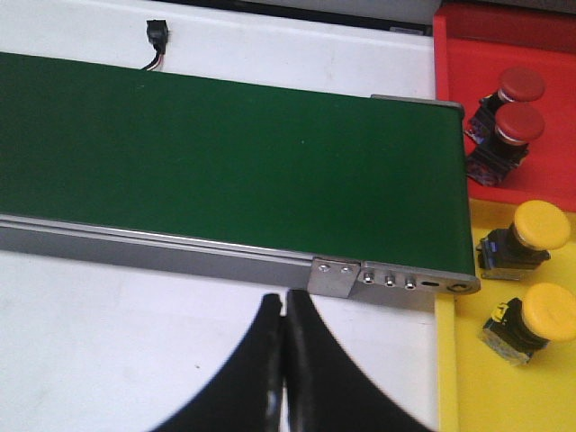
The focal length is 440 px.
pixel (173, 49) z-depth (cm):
49.8
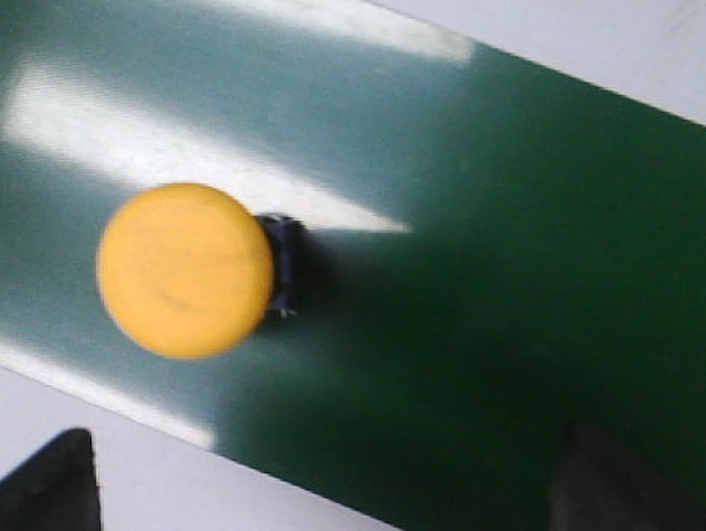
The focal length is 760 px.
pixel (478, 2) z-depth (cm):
30.0
